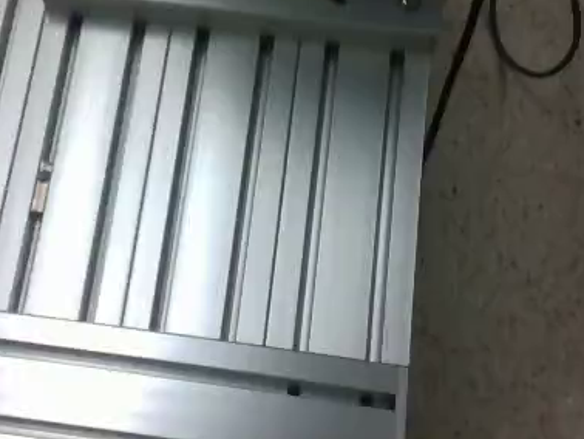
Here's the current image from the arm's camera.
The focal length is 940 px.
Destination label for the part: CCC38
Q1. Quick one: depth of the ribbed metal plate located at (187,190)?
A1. Estimated at 41.1 cm.

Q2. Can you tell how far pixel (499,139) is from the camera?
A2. Roughly 134.2 cm from the viewpoint.

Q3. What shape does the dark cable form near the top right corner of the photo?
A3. The cable forms a curved loop.

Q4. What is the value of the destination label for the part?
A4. CCC38

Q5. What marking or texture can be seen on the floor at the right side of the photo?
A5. The floor has a mottled texture with scattered dark specks.

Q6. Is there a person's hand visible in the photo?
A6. No, there is no person's hand visible in the photo.

